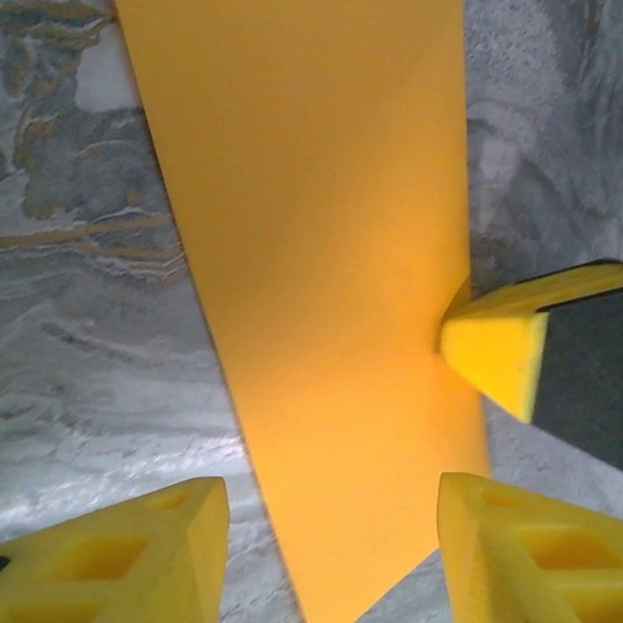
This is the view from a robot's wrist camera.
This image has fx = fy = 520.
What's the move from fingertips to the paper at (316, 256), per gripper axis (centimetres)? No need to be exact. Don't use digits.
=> Left zero centimetres, then up two centimetres, then forward seven centimetres.
